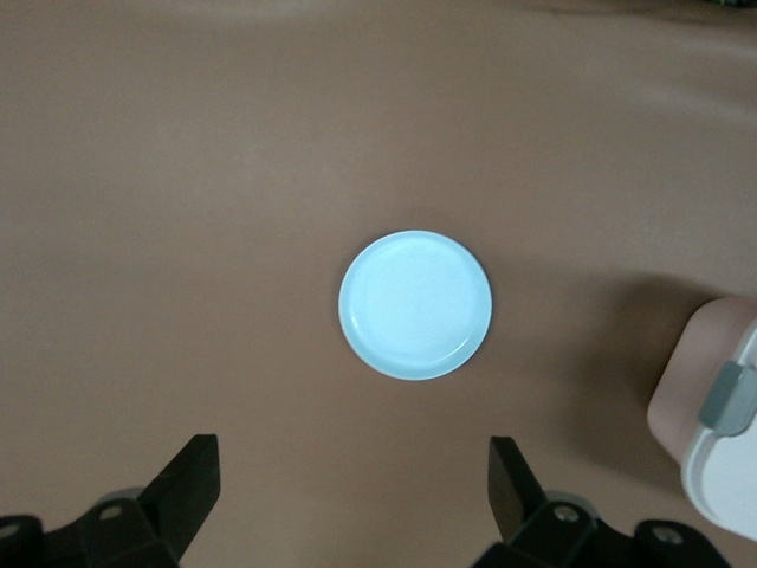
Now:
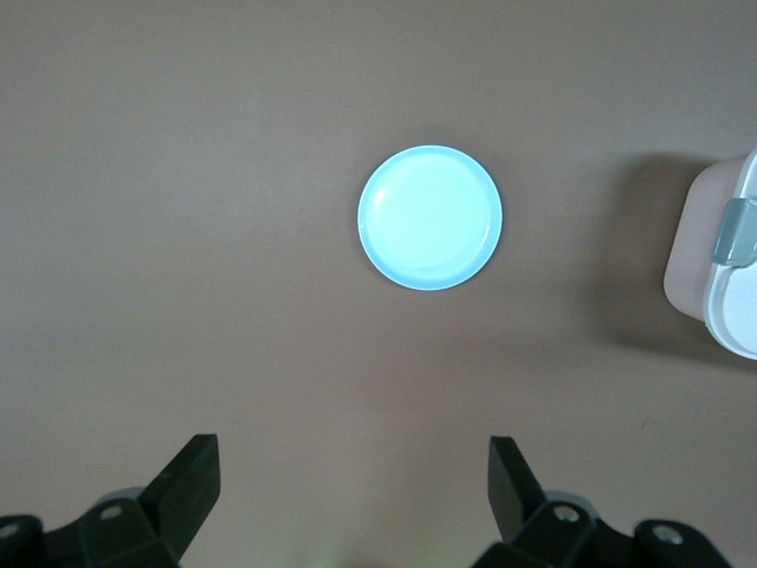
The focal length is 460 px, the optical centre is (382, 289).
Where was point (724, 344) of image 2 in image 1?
[697, 507]
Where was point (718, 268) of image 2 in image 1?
[704, 430]
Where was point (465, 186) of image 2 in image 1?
[457, 277]
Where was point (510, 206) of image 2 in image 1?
[501, 304]
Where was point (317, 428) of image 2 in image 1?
[271, 495]
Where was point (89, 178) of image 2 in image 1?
[69, 205]
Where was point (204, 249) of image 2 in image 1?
[178, 297]
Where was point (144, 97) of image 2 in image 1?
[137, 132]
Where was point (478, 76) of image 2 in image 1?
[487, 165]
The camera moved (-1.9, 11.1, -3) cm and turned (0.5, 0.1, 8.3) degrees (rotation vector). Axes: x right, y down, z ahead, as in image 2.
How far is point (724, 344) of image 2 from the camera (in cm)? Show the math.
Same point in image 1: (697, 507)
Lens distortion: small
With the camera's turn undone = (697, 507) rotated by (-0.5, -0.1, -8.3) degrees = (726, 464)
Parallax in y = 464 − 344 = 120 px
Pixels from centre = 464 − 289 = 175 px
Depth = (focal length × move down − pixels from centre × move ahead) ÷ parallax = (460 × 11.1 − 175 × (-3)) ÷ 120 = (5106 − (-525)) ÷ 120 = 5631 ÷ 120 = 46.9 cm
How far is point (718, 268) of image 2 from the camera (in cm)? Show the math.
Same point in image 1: (704, 430)
Lens distortion: small
With the camera's turn undone = (704, 430) rotated by (-0.5, -0.1, -8.3) degrees = (721, 386)
Parallax in y = 386 − 268 = 118 px
Pixels from centre = 386 − 289 = 97 px
Depth = (focal length × move down − pixels from centre × move ahead) ÷ parallax = (460 × 11.1 − 97 × (-3)) ÷ 118 = (5106 − (-291)) ÷ 118 = 5397 ÷ 118 = 45.7 cm
